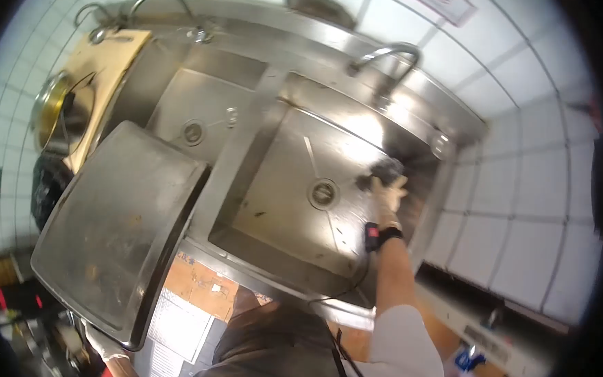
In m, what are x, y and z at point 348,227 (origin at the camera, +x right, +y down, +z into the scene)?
(0.172, 0.143, 0.749)

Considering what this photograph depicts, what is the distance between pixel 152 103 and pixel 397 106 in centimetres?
94.0

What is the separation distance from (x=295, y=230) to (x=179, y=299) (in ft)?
3.695

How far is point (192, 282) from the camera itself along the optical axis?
3.876ft

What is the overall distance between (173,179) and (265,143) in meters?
0.339

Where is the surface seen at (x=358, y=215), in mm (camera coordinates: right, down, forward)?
(211, 99, 757)

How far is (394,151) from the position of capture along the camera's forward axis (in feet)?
2.387

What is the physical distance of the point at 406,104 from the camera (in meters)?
0.483

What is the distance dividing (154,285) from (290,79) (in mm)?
615

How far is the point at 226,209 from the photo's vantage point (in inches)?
27.84

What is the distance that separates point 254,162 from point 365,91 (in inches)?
16.78

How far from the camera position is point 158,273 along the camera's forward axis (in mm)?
365

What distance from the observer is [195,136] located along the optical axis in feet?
2.400

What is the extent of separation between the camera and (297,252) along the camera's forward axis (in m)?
0.739

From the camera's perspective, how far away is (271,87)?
534mm

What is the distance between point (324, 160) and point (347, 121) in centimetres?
16.7

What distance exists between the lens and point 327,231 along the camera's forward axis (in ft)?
2.449

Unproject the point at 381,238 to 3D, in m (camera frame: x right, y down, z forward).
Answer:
(0.179, 0.111, 0.438)
